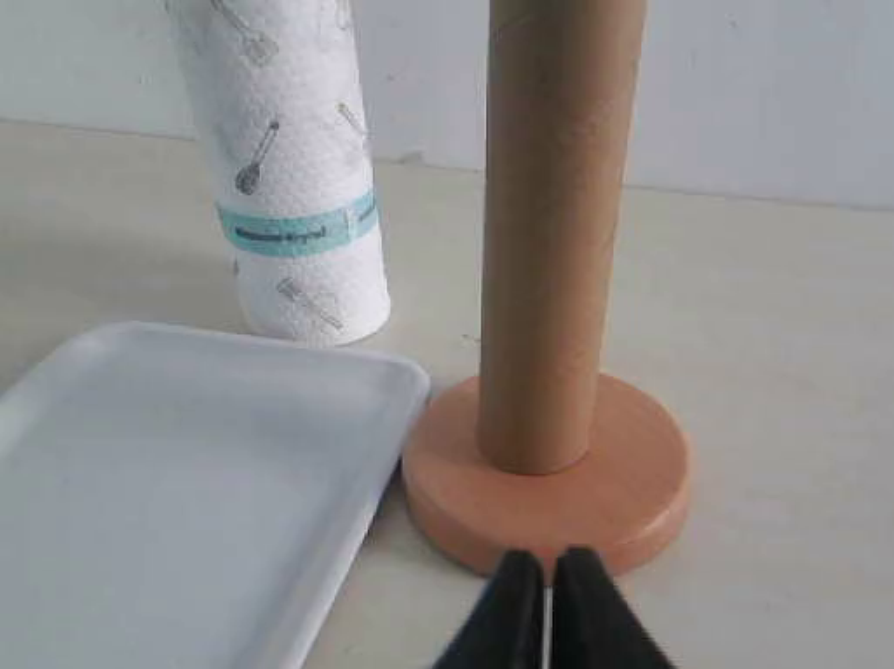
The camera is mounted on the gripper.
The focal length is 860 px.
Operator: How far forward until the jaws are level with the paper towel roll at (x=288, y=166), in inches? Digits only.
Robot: 12.5
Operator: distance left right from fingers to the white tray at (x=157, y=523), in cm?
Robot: left: 16.2
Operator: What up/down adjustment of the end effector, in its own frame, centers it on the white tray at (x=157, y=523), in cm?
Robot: down: 10.8
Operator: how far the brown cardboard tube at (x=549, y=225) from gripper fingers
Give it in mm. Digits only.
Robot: 199
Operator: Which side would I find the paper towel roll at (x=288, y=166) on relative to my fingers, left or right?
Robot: left
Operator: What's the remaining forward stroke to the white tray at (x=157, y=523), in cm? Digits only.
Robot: 21.6
